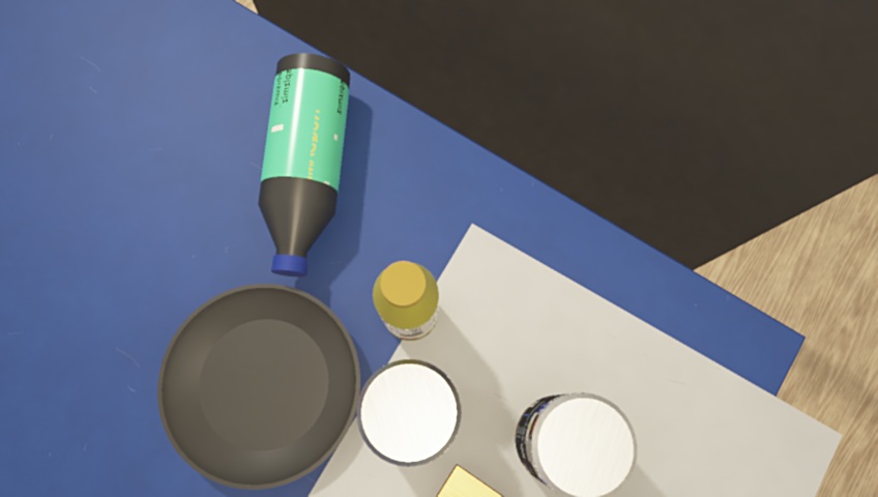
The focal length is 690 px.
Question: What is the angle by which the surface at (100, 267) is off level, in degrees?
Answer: 0

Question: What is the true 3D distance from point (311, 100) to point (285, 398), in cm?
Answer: 25.3

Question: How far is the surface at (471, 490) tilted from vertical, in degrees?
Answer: 90

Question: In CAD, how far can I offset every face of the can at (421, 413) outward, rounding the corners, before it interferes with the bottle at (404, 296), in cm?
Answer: 2.3

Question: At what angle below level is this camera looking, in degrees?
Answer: 77

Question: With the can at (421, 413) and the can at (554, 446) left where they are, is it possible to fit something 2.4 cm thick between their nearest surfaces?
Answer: Yes

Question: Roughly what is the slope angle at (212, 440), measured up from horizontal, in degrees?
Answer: 27

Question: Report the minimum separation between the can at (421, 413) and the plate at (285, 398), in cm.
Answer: 0.9

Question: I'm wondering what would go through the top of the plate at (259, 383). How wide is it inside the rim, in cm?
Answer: 16.1

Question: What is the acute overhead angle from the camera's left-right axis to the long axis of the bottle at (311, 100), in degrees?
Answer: 86

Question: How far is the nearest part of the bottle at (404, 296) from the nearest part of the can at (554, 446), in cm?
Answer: 10.4

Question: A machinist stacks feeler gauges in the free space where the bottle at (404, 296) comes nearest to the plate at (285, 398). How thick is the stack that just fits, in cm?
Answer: 3.1

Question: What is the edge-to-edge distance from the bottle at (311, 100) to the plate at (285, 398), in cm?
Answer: 0.9

